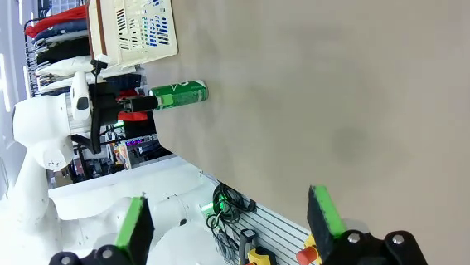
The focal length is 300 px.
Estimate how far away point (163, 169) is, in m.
2.166
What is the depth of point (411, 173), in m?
0.294
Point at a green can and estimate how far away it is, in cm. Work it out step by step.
Position in the image: (178, 95)
Edge pixels: (177, 84), (181, 105)
Size in the image = √((181 - 177)² + (105 - 84)²) = 21 px
Physical size ≈ 4.9 cm
Distance = focal length × physical size / size in the image = 300 × 4.9 / 21 = 70.0 cm
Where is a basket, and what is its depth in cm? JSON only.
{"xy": [130, 25], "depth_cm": 72.8}
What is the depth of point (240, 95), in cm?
57.6
